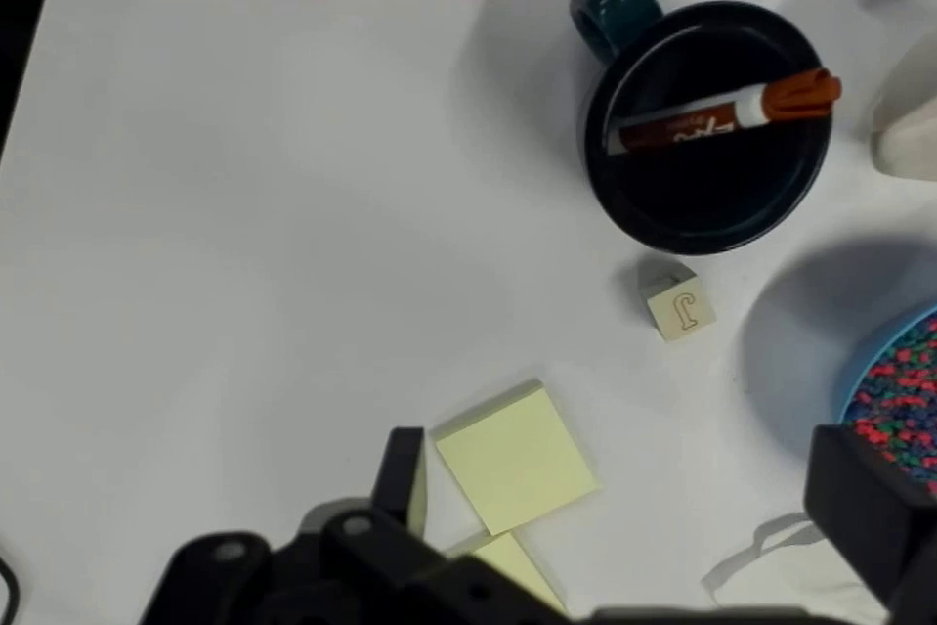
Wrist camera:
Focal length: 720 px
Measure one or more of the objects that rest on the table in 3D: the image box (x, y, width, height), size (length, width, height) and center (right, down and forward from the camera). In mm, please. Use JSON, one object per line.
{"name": "small wooden cube", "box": [642, 268, 74, 73], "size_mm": [32, 30, 32], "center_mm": [116, -8, 403]}

